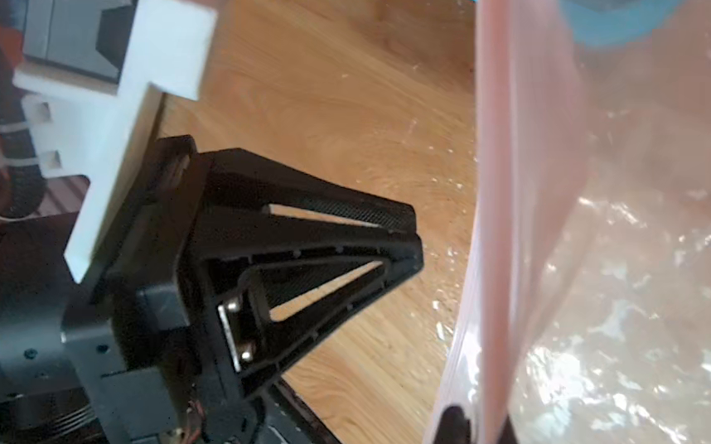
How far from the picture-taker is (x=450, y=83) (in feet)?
1.23

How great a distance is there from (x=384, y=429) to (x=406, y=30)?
0.871 ft

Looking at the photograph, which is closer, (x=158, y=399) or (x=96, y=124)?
(x=96, y=124)

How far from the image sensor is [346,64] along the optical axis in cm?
43.4

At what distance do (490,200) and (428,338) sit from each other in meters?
0.32

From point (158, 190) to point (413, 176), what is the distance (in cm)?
22.4

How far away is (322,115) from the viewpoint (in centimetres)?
45.2

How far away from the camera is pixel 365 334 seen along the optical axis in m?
0.43

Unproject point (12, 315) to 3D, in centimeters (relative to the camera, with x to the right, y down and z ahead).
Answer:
(-10.3, 2.4, 20.9)

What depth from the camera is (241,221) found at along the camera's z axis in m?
0.21

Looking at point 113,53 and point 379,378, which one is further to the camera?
point 379,378

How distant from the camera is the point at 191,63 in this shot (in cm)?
16.2

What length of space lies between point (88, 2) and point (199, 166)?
0.204ft

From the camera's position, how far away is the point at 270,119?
491mm

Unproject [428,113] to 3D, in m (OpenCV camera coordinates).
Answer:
(0.052, -0.072, 0.386)

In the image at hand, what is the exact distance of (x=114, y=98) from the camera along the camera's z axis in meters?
0.17

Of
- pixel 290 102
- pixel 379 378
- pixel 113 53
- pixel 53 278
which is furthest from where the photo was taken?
pixel 290 102

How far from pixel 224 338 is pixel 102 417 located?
0.04m

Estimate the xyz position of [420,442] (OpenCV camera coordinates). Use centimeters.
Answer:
(4.8, 13.6, 40.7)

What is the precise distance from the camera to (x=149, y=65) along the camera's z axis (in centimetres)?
16.5

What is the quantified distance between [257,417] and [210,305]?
12.73 inches

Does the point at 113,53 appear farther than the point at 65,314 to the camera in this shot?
No

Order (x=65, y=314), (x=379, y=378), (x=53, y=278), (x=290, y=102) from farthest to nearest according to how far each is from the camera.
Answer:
1. (x=290, y=102)
2. (x=379, y=378)
3. (x=53, y=278)
4. (x=65, y=314)
